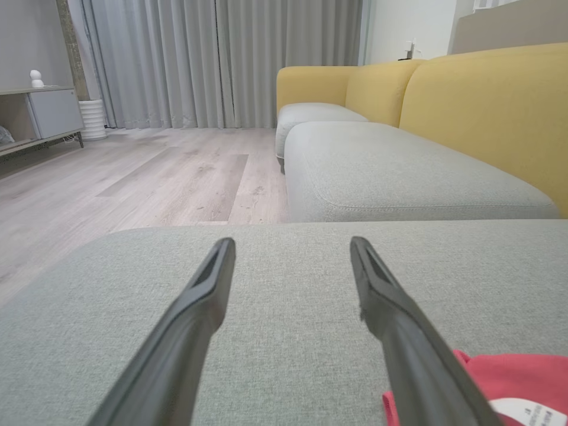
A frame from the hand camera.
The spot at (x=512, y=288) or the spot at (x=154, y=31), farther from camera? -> spot at (x=154, y=31)
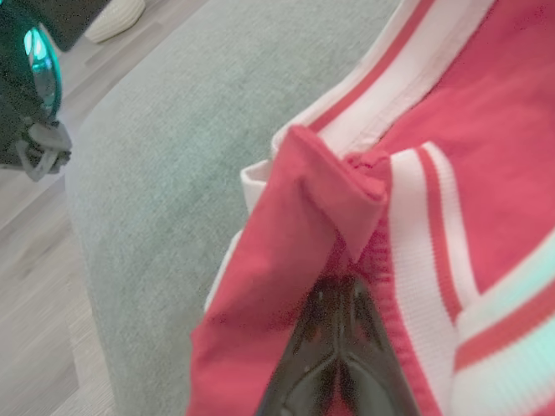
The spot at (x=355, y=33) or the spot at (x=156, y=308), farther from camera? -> spot at (x=355, y=33)
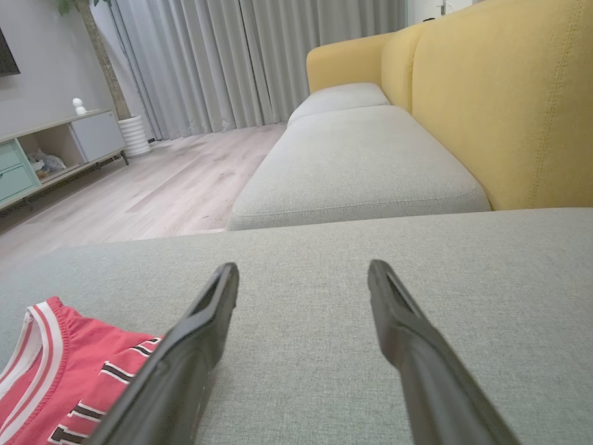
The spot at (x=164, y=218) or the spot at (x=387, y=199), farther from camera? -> spot at (x=164, y=218)
